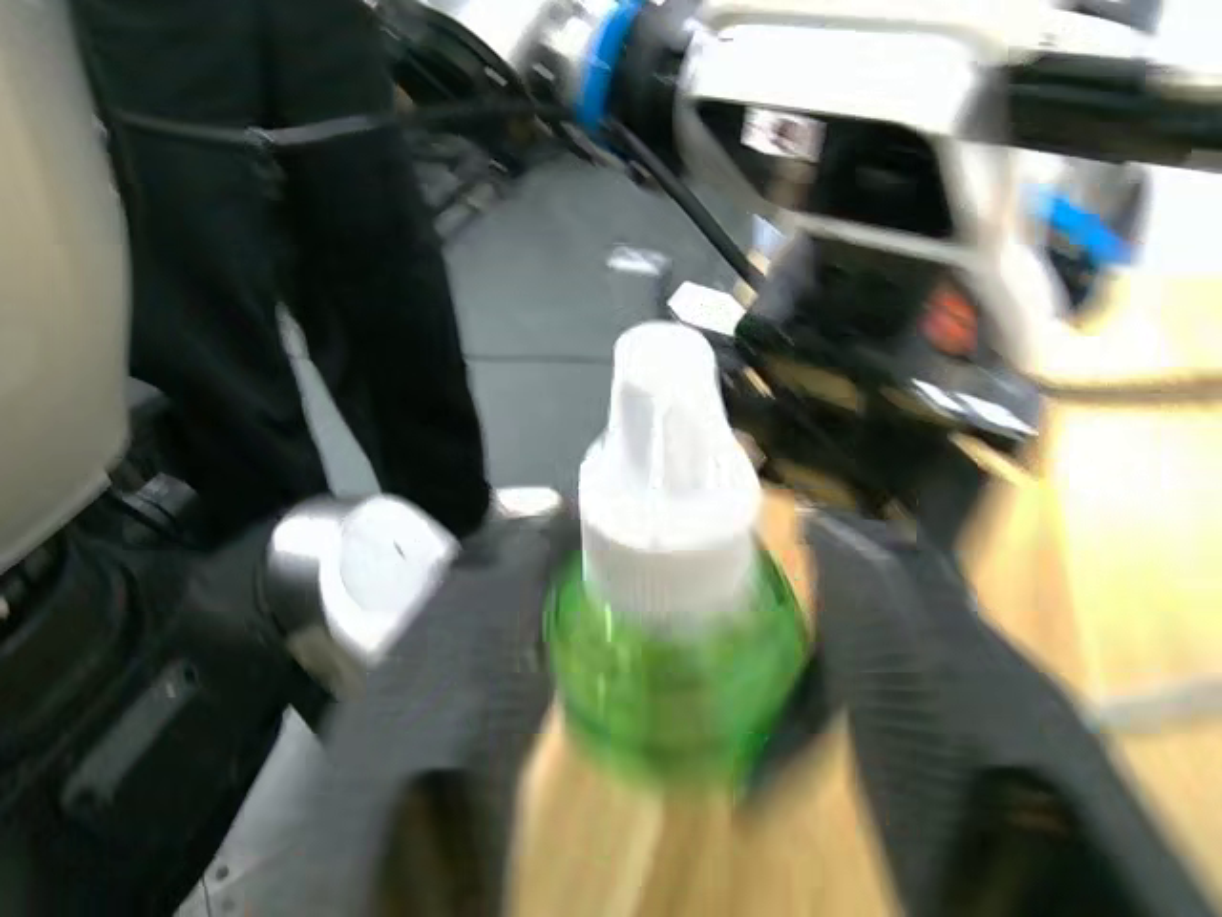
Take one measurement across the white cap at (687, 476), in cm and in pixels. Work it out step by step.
Physical span ≈ 1.9 cm
Endpoints: (581, 476), (755, 476)
Span in the image = 755 - 581 = 174 px
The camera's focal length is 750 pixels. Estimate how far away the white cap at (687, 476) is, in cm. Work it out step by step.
Distance from the camera = focal length * physical span / span in the image = 750 * 1.9 / 174 = 8.2 cm
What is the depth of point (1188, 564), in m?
0.29
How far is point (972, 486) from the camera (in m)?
0.17
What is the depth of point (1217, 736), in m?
0.24
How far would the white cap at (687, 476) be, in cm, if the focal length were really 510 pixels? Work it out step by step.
Distance from the camera = focal length * physical span / span in the image = 510 * 1.9 / 174 = 5.6 cm
